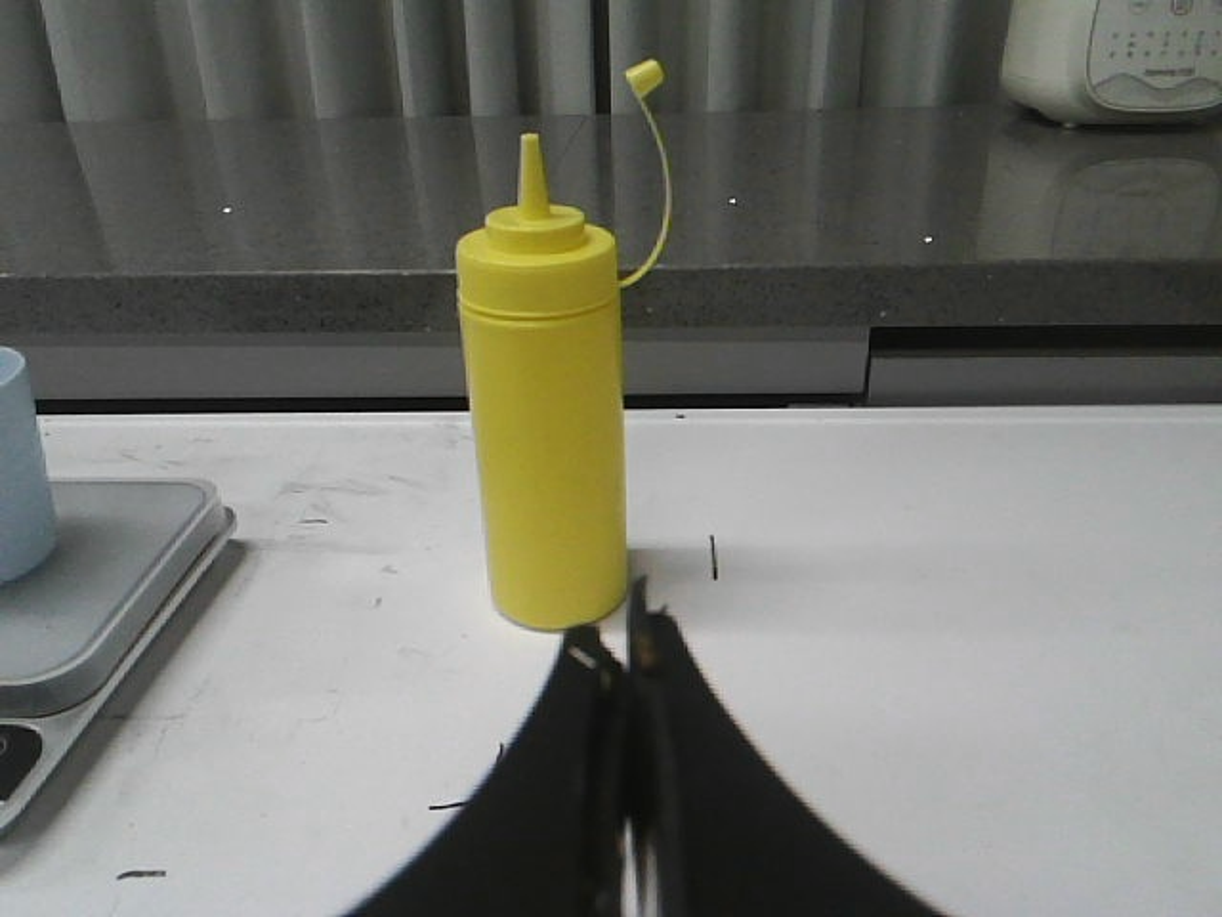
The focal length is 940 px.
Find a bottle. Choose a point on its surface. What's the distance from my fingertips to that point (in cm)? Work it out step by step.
Where the fingertips would meet: pixel (629, 694), depth ≈ 11.7 cm
Bottle: pixel (541, 268), depth ≈ 32.8 cm
Ahead = object depth - fingertip depth = 32.8 - 11.7 = 21.1 cm
Right of the fingertips ≈ -2.5 cm
Down from the fingertips ≈ -9.1 cm
Total distance = √(ahead² + right² + down²) = √(21.1² + (-2.5)² + (-9.1)²) = 23.1 cm
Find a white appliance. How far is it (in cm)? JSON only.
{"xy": [1089, 62], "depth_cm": 83.5}
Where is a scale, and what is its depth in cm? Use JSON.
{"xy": [83, 616], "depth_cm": 37.0}
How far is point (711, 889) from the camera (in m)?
0.063
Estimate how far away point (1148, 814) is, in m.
0.309
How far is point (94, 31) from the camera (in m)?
1.005
